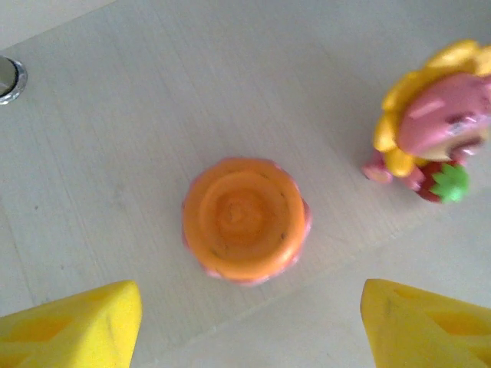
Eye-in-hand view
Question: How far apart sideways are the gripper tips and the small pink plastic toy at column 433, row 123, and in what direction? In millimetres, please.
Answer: Something like 68 mm right.

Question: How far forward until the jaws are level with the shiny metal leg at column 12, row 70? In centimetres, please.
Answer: 11.3 cm from the fingertips.

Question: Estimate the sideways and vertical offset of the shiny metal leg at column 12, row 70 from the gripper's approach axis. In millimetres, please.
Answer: It's 137 mm left and 56 mm up.

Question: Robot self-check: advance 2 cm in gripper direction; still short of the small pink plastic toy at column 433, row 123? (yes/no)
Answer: yes

